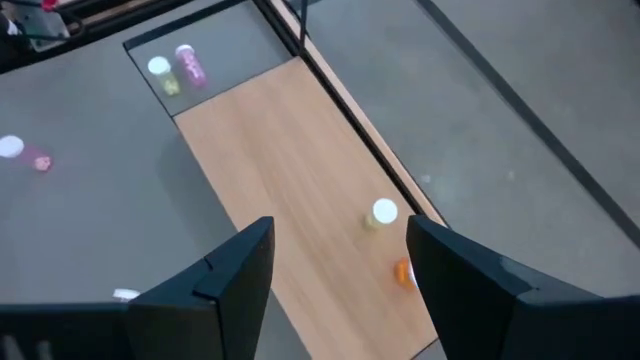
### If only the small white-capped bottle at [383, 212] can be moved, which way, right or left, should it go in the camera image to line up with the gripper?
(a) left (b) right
(a)

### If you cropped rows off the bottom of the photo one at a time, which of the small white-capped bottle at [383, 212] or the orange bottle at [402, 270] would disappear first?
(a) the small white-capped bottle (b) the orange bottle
(b)

